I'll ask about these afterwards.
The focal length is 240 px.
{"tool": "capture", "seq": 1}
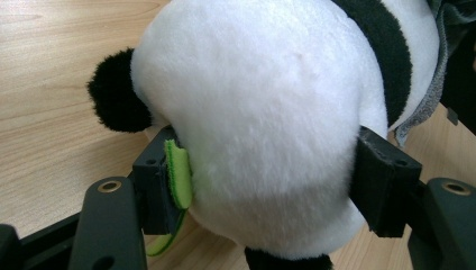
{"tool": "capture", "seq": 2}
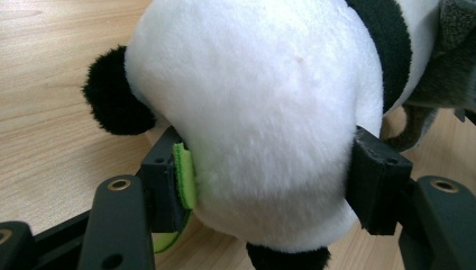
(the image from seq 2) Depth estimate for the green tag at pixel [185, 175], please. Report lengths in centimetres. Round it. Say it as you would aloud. Eight centimetres.
